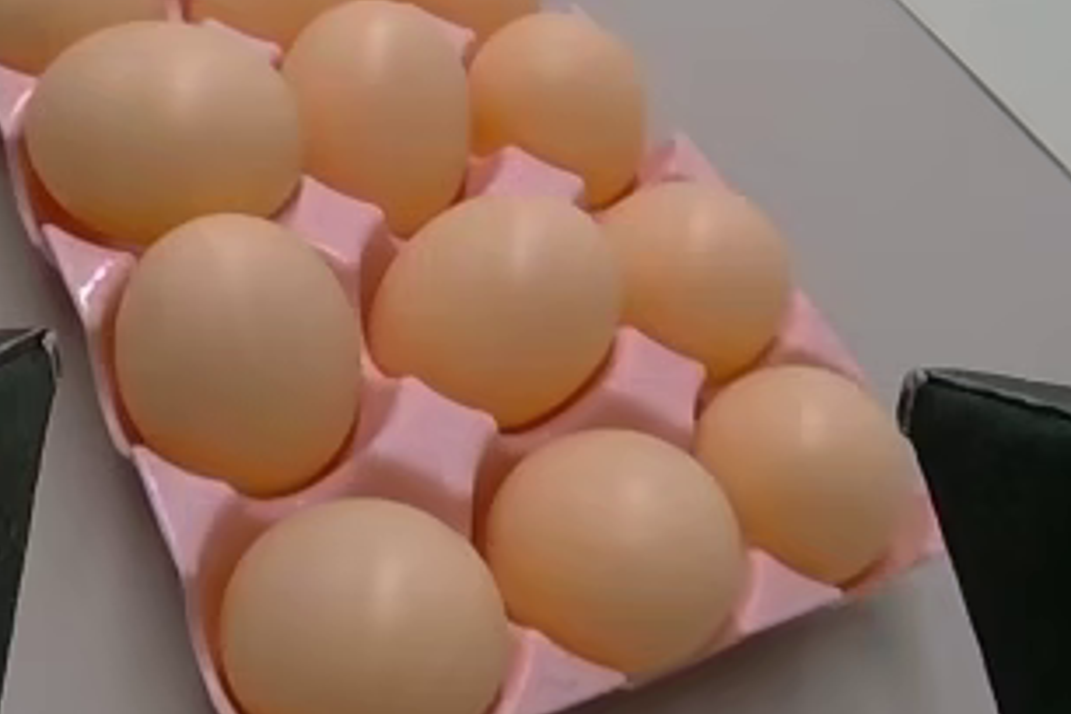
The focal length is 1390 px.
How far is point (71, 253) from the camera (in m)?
0.23
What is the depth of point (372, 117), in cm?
25.8
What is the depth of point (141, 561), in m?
0.24
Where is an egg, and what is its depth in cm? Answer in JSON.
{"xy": [155, 124], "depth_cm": 23.6}
